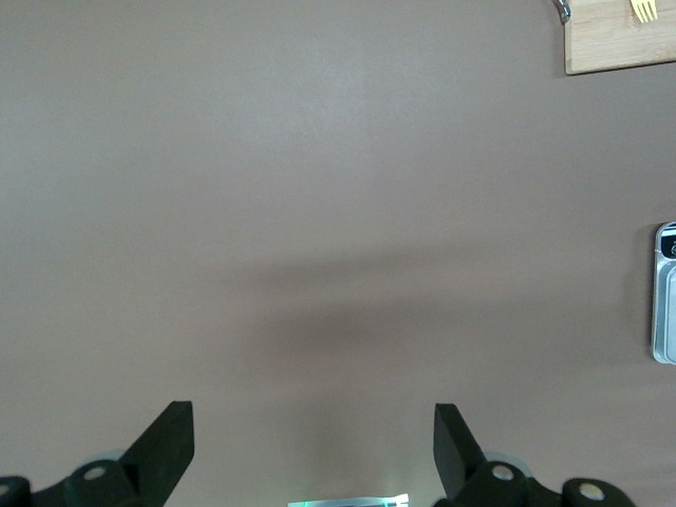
What is the distance between the camera and the surface at x=265, y=214?
Looks like 55.3 cm.
What is the distance between the camera and the surface at x=66, y=353?
Looks like 60.3 cm.
What is the distance between the camera and the surface at x=464, y=198?
Looks like 54.4 cm.
